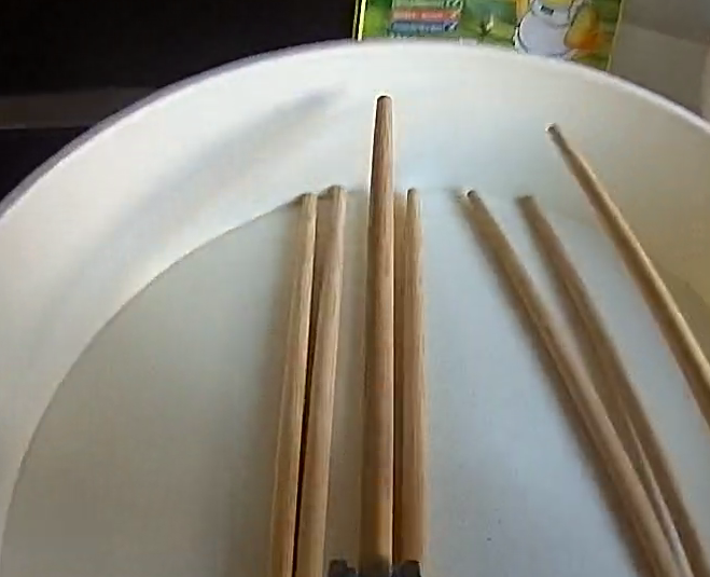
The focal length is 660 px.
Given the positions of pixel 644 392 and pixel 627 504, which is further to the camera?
pixel 644 392

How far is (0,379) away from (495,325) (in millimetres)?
144

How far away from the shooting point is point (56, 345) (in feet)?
0.572

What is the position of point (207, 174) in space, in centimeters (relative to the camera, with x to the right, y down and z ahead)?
(-4.3, -3.5, 19.2)

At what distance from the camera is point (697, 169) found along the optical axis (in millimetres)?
195

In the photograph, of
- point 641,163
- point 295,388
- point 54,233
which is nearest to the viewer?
point 54,233

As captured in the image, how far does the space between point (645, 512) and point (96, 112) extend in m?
0.267

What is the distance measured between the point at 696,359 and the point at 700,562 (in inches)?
2.37

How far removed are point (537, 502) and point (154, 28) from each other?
0.226 m

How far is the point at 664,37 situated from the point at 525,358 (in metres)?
0.223

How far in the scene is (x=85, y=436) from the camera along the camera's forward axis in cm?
17.1

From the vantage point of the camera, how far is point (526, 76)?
0.196 meters

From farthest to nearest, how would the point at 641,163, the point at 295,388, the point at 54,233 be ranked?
the point at 641,163 > the point at 295,388 > the point at 54,233

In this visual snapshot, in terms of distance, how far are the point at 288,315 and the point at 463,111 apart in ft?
0.280

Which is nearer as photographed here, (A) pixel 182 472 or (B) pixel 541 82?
(A) pixel 182 472

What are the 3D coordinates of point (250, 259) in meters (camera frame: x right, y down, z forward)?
(-0.033, -0.010, 0.208)

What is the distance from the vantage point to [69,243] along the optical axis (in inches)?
6.54

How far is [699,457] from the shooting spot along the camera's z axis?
0.182 metres

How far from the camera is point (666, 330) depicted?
192 millimetres

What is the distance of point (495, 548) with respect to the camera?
16.2 centimetres

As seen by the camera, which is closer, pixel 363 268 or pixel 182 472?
pixel 182 472

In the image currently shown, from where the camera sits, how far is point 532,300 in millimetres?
206

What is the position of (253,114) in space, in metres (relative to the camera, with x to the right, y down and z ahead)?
(-0.029, -0.051, 0.188)
